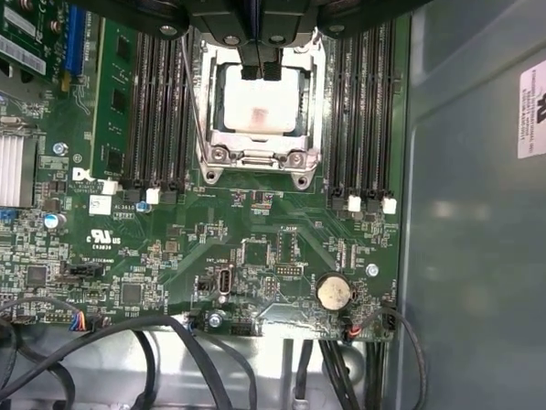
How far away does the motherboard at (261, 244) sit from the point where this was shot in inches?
8.8
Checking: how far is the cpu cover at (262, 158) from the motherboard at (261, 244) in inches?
2.0
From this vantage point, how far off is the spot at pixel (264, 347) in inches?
9.3
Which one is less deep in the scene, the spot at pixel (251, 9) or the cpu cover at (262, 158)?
spot at pixel (251, 9)
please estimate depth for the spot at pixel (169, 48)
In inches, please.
8.7
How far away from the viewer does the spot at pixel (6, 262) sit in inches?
8.7
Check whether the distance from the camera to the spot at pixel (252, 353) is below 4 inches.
No
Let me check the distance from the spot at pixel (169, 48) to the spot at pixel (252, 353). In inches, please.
7.8
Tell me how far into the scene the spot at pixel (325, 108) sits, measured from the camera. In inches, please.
8.8
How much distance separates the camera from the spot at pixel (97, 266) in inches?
8.7
